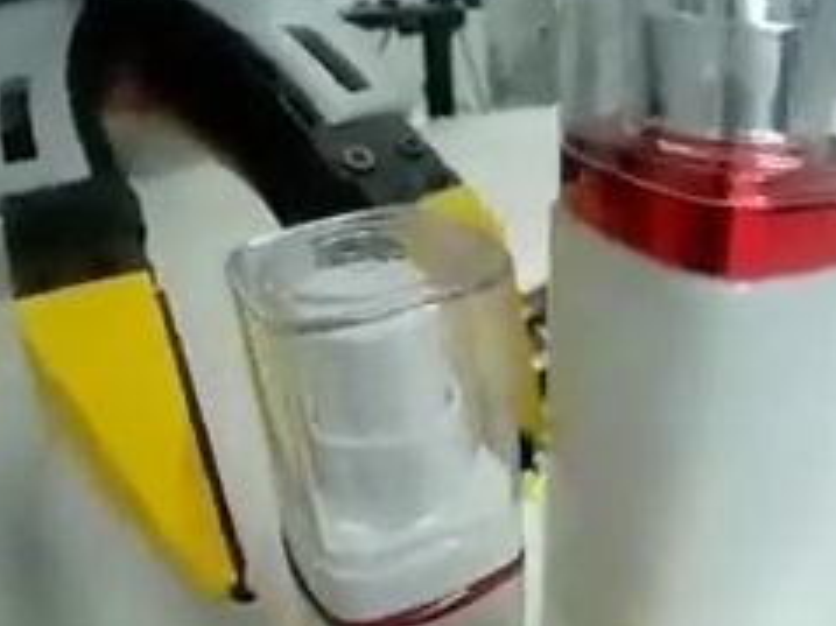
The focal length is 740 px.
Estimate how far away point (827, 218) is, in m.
0.075
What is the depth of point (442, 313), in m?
0.076
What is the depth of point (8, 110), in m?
0.112
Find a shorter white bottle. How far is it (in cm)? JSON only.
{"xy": [379, 316], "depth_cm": 7.4}
